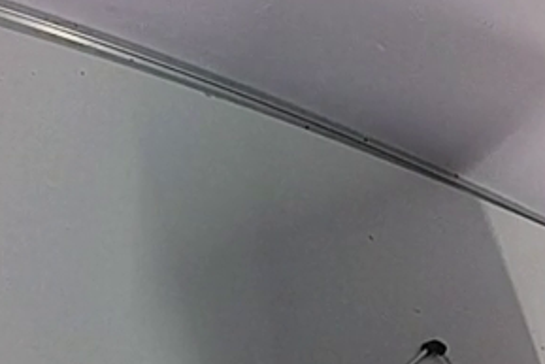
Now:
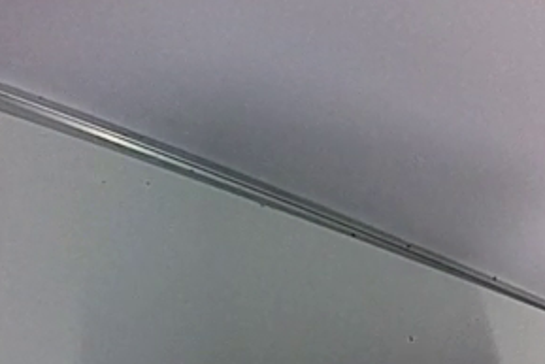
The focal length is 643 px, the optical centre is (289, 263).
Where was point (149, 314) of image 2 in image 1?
[85, 215]
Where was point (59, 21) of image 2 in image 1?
out of view
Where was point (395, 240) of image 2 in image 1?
[351, 134]
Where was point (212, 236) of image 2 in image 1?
[153, 129]
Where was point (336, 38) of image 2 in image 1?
out of view
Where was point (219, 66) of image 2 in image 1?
out of view
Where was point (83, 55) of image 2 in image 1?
out of view
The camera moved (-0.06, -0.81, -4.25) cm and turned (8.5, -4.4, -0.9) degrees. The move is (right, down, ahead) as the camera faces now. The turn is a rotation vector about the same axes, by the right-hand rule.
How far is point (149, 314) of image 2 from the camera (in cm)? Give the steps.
In image 1: (85, 215)
Lens distortion: too large to triangulate
Estimated depth ≈ 45.4 cm
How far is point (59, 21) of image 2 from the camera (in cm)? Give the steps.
In image 1: out of view, so can't triangulate
Estimated depth ≈ 45.7 cm
